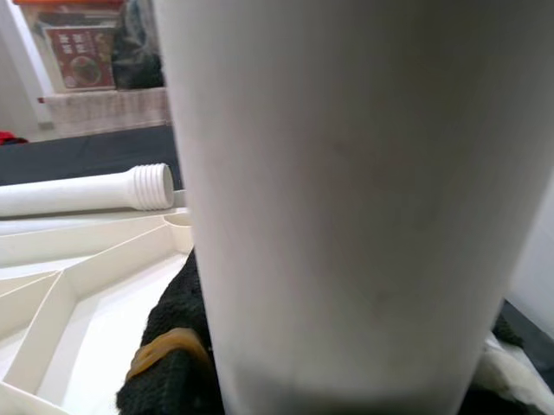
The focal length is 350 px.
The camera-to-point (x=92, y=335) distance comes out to 220 mm.
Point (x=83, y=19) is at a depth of 939 mm.
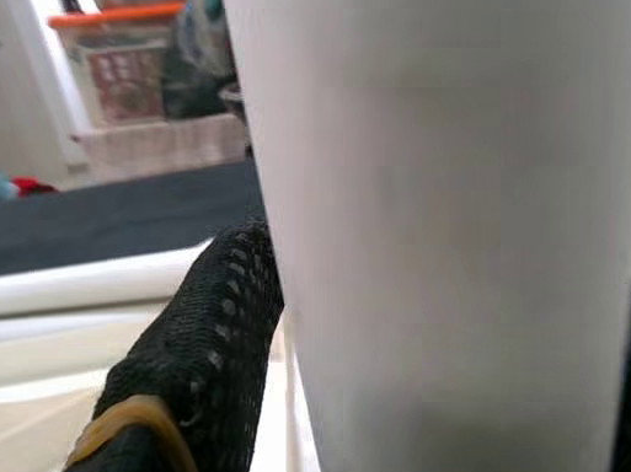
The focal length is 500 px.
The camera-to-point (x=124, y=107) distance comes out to 1109 mm.
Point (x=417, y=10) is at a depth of 45 mm.
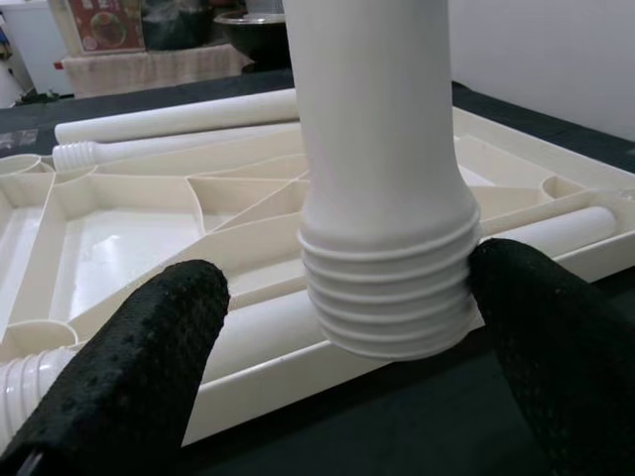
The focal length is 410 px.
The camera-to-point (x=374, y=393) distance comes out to 187 mm.
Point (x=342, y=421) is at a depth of 175 mm.
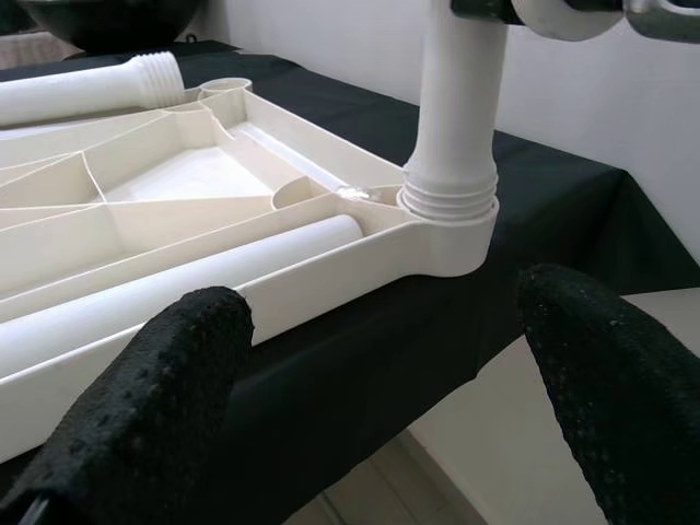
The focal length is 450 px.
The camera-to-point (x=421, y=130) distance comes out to 227 mm.
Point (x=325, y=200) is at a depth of 267 mm.
